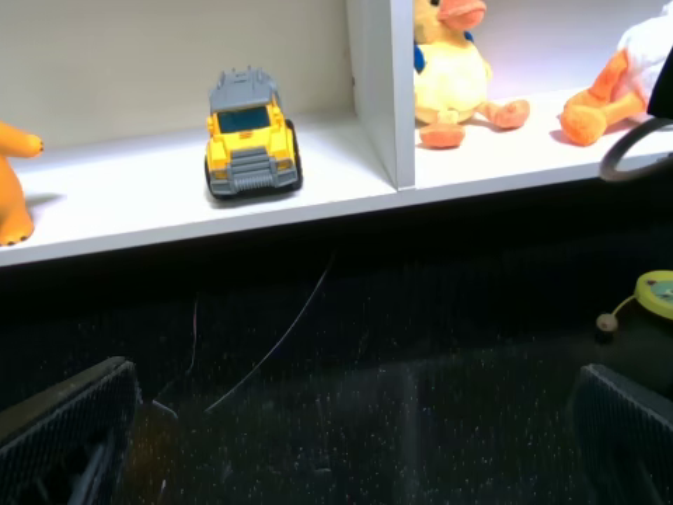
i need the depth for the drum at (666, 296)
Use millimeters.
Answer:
approximately 317 mm
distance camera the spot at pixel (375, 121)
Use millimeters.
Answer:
approximately 339 mm
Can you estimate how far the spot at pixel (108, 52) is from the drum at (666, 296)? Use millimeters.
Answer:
approximately 493 mm
